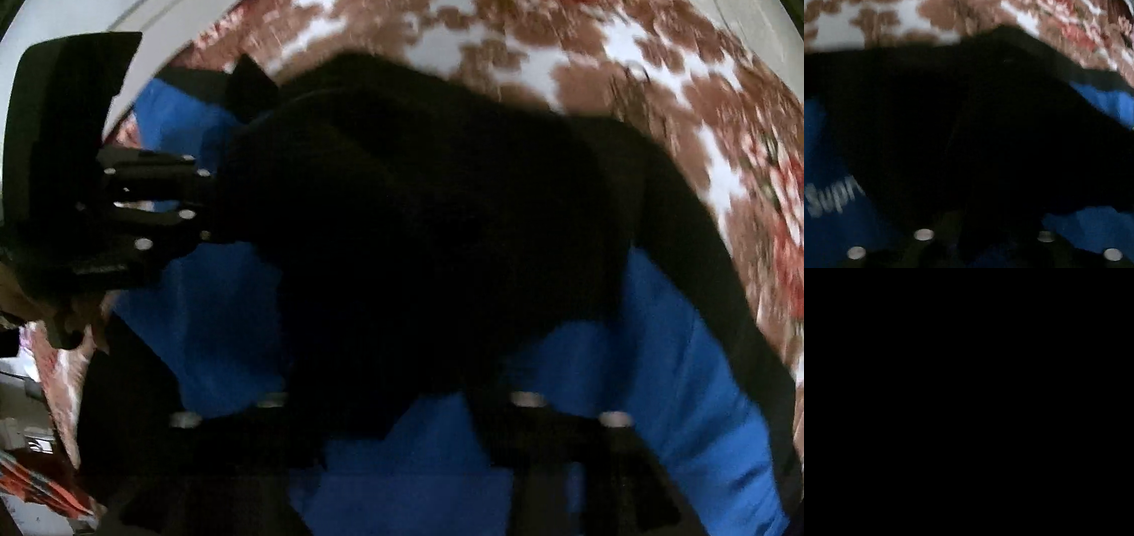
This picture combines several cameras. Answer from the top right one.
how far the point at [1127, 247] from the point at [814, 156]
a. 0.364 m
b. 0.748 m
a. 0.364 m

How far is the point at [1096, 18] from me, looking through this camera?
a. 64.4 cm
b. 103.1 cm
a. 64.4 cm

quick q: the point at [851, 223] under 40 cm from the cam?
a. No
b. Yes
b. Yes

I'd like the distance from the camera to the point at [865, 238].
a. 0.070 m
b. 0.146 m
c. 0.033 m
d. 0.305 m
b. 0.146 m

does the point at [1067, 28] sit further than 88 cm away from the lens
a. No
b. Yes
a. No

